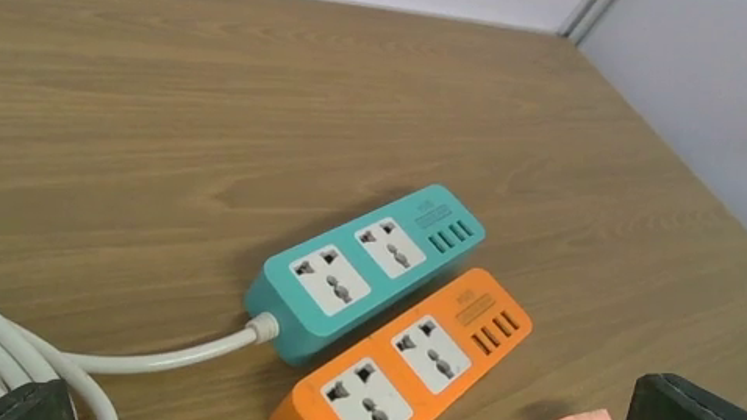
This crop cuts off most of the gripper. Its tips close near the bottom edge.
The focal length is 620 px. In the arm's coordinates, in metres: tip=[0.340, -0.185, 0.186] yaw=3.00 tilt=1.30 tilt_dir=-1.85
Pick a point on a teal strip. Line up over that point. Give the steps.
Teal strip: pixel (368, 267)
Where the gripper would land: below the picture
Error right in the picture ≈ 0.076 m
Error up in the picture ≈ 0.166 m
Picture right, in the arm's axes = (cos(yaw), sin(yaw)) = (cos(3.00), sin(3.00)) = (-0.990, 0.141)
Picture up, in the arm's axes = (-sin(yaw), cos(yaw)) = (-0.141, -0.990)
Move = error right × picture right + error up × picture up = 0.076 × (-0.990, 0.141) + 0.166 × (-0.141, -0.990) = (-0.099, -0.154) m
Target = tip + move = (0.340, -0.185) + (-0.099, -0.154) = (0.241, -0.339) m
Length of the move = √((-0.099)² + (-0.154)²) = 0.183 m
Lined up before moving (within 0.02 m)? 0.183 ≥ 0.02, so no
